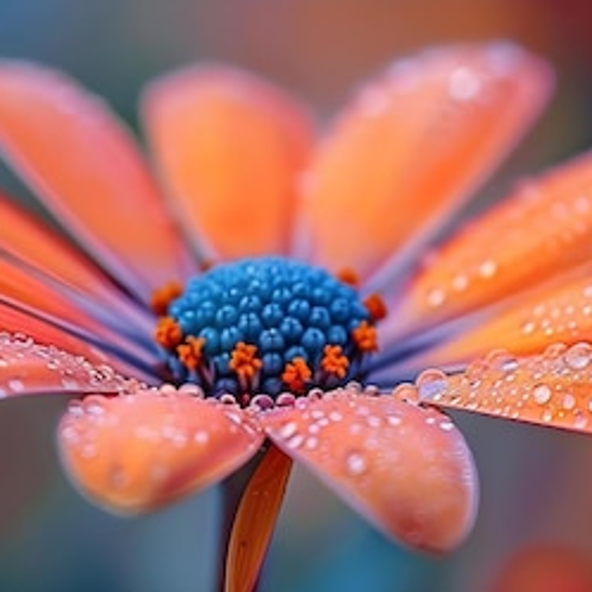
Looking at this photo, is the flower disc florets near <265, 329> farther from the camera than pixel <255, 108>? no
Camera distance of the flower near <298, 281>? 144 mm
need distance the flower disc florets near <265, 329> to the flower near <298, 281> 5 mm
the depth at pixel <300, 200>? 161 mm
Camera distance of pixel <91, 191>? 154 mm
How far away does pixel <360, 198> sit from the point where this was shot? 157 mm
